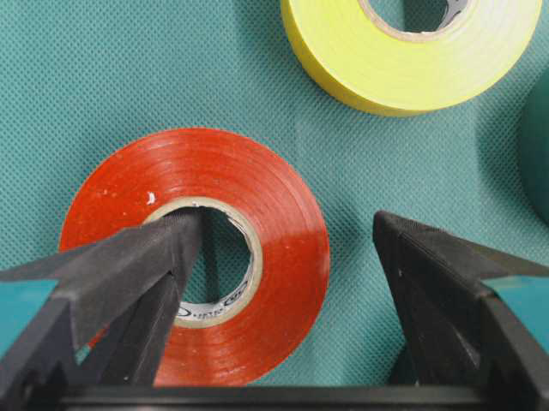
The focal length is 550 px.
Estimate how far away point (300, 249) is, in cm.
15.2
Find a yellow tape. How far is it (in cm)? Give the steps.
Position in the image: (343, 61)
Edge pixels: (298, 58), (519, 58)
Size in the image = 519 - 298 = 221 px
True size ~ 6.2 cm
Distance from the camera = focal length * true size / size in the image = 550 * 6.2 / 221 = 15.4 cm
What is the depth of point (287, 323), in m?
0.15
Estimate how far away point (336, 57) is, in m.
0.15
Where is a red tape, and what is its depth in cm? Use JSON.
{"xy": [274, 231], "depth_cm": 15.1}
